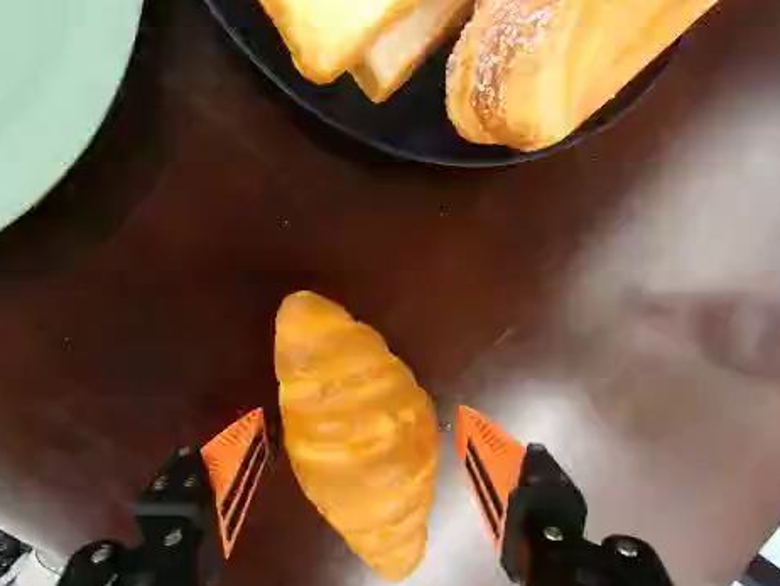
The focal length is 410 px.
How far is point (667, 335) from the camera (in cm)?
23.0
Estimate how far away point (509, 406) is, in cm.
22.0
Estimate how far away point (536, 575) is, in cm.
10.7
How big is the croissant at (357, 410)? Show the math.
True size ≈ 12.0 cm
Edges: (345, 311), (377, 571)
Size in pixels = √((377 − 345)² + (571 − 311)²) = 262 px
